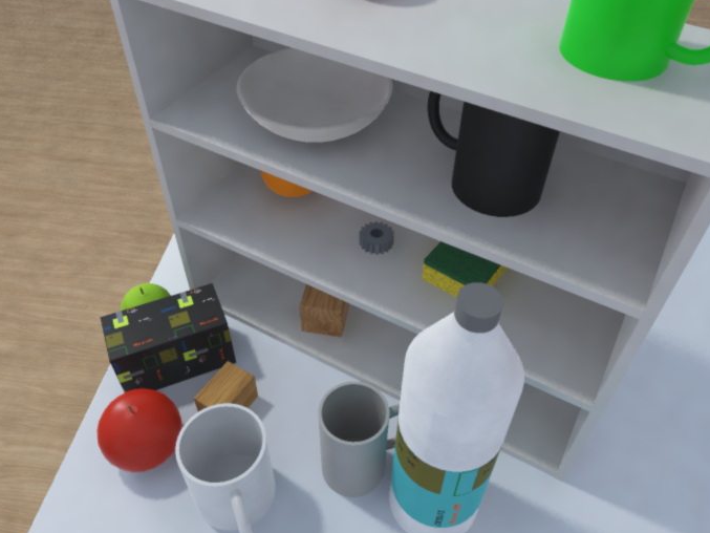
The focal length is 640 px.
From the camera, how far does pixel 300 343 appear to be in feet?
2.486

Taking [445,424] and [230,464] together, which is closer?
[445,424]

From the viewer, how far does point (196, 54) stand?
634mm

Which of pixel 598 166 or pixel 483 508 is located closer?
pixel 598 166

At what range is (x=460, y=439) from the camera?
460 millimetres

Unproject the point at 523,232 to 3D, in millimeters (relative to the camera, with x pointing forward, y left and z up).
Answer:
(511, -136, 27)

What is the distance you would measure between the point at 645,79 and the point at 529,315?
0.265 metres

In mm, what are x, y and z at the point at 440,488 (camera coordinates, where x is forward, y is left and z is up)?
(523, -70, -181)

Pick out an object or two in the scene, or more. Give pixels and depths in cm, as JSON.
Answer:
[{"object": "block", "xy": [228, 388], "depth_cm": 67.8}, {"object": "mug", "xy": [223, 457], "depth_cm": 66.6}, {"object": "bottle", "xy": [453, 417], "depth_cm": 44.2}]

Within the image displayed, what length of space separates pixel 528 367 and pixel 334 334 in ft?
0.843

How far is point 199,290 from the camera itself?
0.724 meters

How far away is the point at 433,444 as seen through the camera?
47.7 centimetres

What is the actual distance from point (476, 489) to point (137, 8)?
50.0 cm

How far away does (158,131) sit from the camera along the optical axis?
2.064ft

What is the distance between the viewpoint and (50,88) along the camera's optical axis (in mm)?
2366

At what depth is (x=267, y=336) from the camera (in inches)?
30.56

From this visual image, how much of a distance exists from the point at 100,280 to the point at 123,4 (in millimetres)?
1322

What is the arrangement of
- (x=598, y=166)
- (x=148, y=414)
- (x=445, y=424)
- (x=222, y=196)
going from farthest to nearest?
(x=222, y=196) > (x=148, y=414) > (x=598, y=166) > (x=445, y=424)
